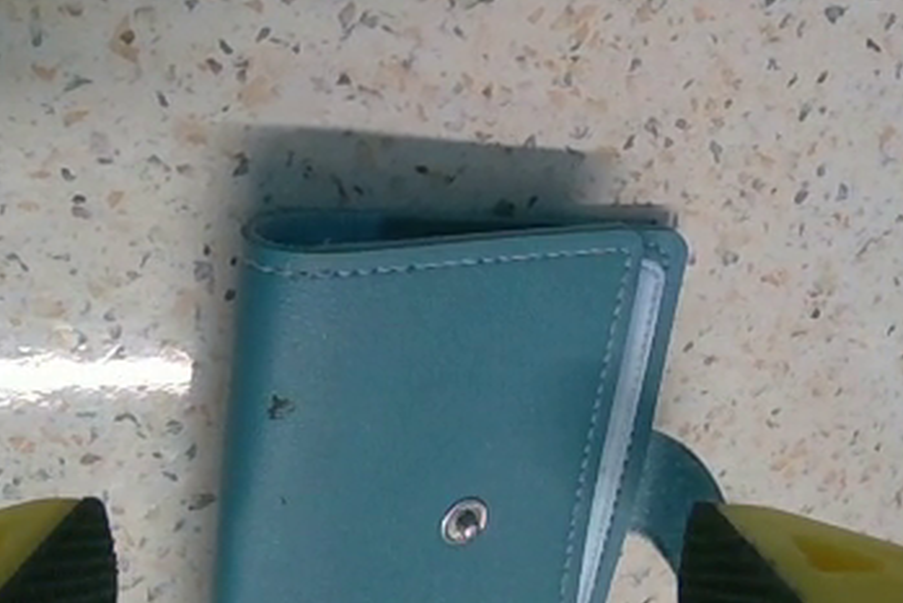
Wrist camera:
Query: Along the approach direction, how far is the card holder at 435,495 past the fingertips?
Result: 5.5 cm
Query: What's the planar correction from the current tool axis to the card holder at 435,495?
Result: right: 0.6 cm; down: 4.7 cm
